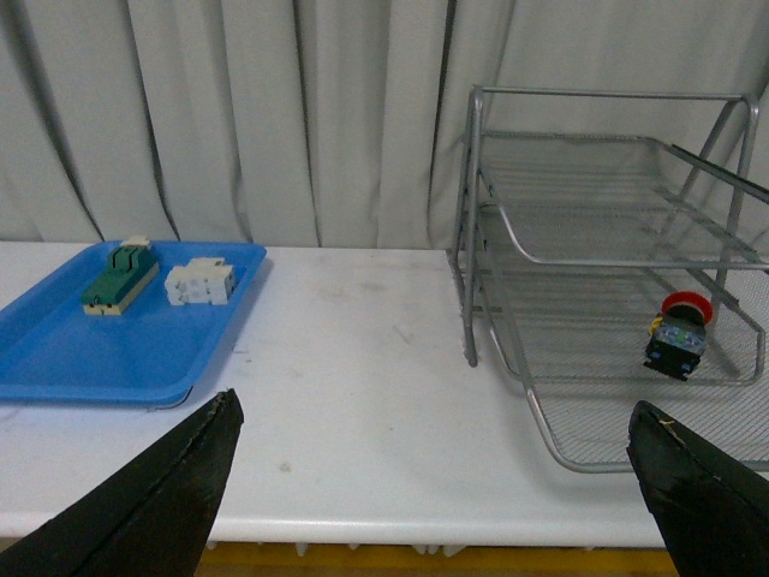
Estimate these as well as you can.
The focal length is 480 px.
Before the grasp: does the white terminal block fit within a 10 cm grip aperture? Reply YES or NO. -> YES.
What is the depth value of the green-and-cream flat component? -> 64.0 cm.
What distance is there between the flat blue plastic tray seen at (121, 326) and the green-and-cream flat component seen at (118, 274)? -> 10.5 cm.
